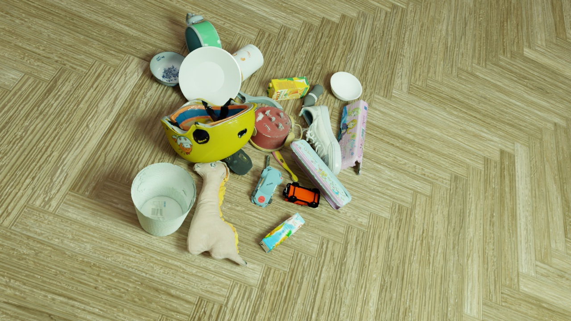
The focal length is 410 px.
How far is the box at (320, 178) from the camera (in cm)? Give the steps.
Opposite edges: (292, 141), (344, 204)
Real size ≈ 22.2 cm
Size in pixels = √((344 - 292)² + (204 - 141)²) = 82 px
Distance = focal length × real size / size in pixels = 410 × 22.2 / 82 = 111.0 cm
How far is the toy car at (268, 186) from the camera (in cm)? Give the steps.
Opposite edges: (275, 168), (258, 205)
Real size ≈ 10.8 cm
Size in pixels = √((275 - 258)² + (205 - 168)²) = 41 px
Distance = focal length × real size / size in pixels = 410 × 10.8 / 41 = 108.0 cm
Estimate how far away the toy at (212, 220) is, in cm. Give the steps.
Opposite edges: (199, 163), (217, 259)
Real size ≈ 24.5 cm
Size in pixels = √((217 - 199)² + (259 - 163)²) = 98 px
Distance = focal length × real size / size in pixels = 410 × 24.5 / 98 = 102.5 cm
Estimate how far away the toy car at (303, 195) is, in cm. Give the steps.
Opposite edges: (283, 189), (319, 200)
Real size ≈ 10.1 cm
Size in pixels = √((319 - 283)² + (200 - 189)²) = 38 px
Distance = focal length × real size / size in pixels = 410 × 10.1 / 38 = 109.0 cm
